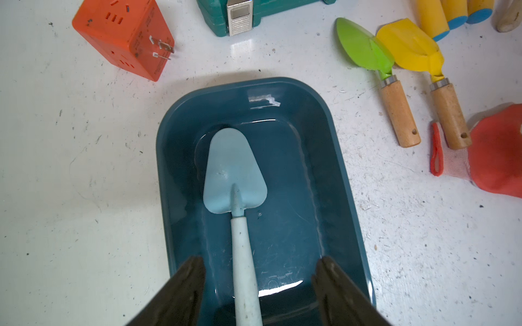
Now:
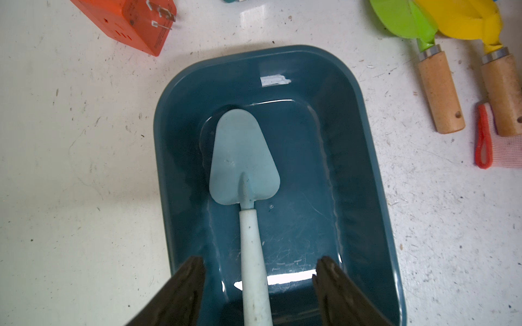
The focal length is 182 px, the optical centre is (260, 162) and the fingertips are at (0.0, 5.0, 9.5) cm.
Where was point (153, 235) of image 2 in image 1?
[149, 244]
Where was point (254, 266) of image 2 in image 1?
[245, 268]
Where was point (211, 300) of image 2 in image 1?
[205, 305]
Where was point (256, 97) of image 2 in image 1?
[245, 117]
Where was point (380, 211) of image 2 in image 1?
[350, 213]
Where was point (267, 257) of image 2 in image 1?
[257, 261]
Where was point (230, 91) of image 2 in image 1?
[223, 113]
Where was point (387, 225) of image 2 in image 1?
[356, 225]
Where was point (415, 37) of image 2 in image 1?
[376, 68]
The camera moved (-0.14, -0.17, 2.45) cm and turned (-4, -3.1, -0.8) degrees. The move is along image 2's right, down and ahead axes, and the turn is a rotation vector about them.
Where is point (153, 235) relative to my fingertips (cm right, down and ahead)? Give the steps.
In image 1: (149, 244)
Lens distortion: small
With the camera's turn undone = (149, 244) rotated by (4, 3.1, 0.8) degrees = (164, 226)
Parallax in x = 164 - 153 = 11 px
Pixels from centre = 164 - 260 = -96 px
Depth = (focal length × move right - pixels from centre × move ahead) / parallax = (182 × (-0.14) - (-96) × 2.45) / 11 = (-25.48 - (-235.2)) / 11 = 209.72 / 11 = 19.1 cm
Right of the camera ≈ -11.3 cm
Down from the camera ≈ 7.2 cm
From the fingertips = (right, down, depth) - fingertips = (-11.3, 7.2, 19.1) - (0.0, 5.0, 9.5) = (-11.3, 2.2, 9.6) cm
Between the fingers? no
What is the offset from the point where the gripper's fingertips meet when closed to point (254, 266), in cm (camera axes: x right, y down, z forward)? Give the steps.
In image 1: (245, 268)
Lens distortion: small
With the camera's turn undone = (245, 268) rotated by (4, 3.1, 0.8) degrees = (254, 251)
Parallax in y = 251 - 266 = -15 px
Pixels from centre = 251 - 162 = 89 px
Depth = (focal length × move down - pixels from centre × move ahead) / parallax = (182 × (-0.17) - 89 × 2.45) / (-15) = (-30.94 - 218.05) / (-15) = -248.99 / (-15) = 16.6 cm
Right of the camera ≈ -0.5 cm
Down from the camera ≈ 8.9 cm
From the fingertips = (right, down, depth) - fingertips = (-0.5, 8.9, 16.6) - (0.0, 5.0, 9.5) = (-0.5, 3.9, 7.1) cm
Between the fingers? no
